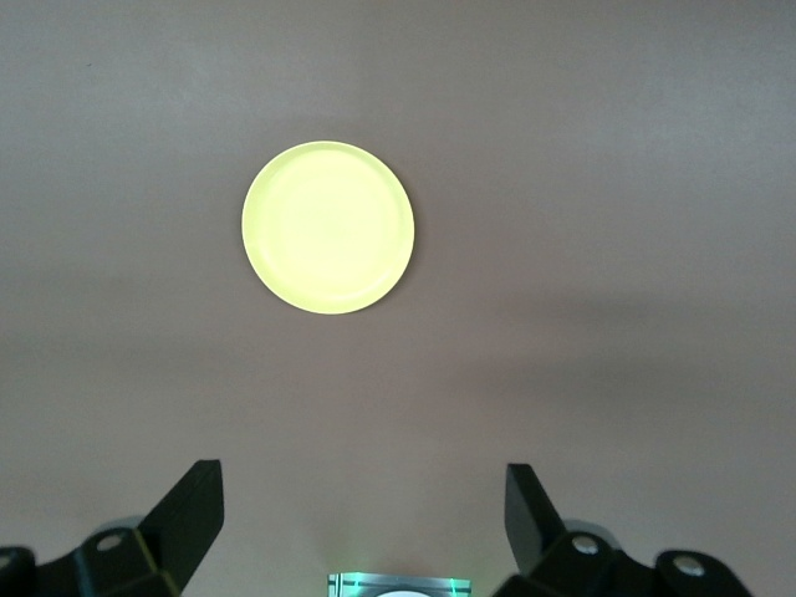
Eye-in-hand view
Measured across, the yellow plate at (x=327, y=210) comes to 18.6 cm.
The yellow plate at (x=327, y=210) sits 52.7 cm from the camera.
